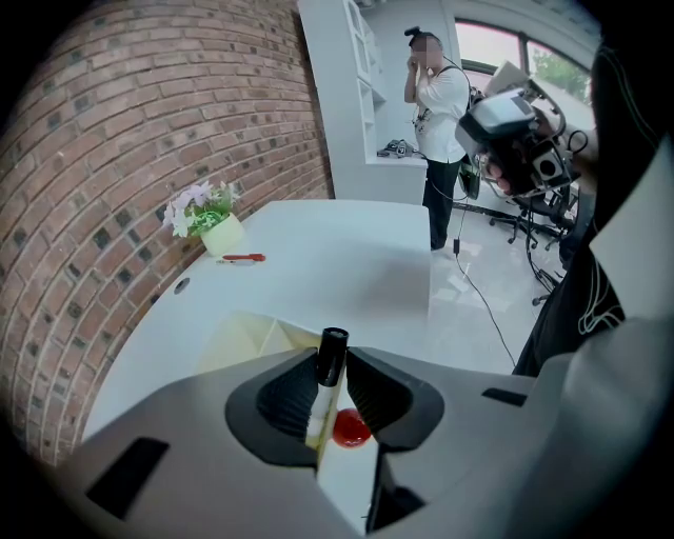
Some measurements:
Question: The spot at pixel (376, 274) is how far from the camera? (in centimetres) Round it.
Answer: 26 centimetres.

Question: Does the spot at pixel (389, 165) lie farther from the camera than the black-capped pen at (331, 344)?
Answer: Yes.

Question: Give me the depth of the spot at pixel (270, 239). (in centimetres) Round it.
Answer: 39 centimetres.

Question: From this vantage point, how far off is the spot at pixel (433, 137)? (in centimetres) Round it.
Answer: 70 centimetres.

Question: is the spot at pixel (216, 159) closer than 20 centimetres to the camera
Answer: No.

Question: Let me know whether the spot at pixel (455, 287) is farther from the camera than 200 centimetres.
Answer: No.

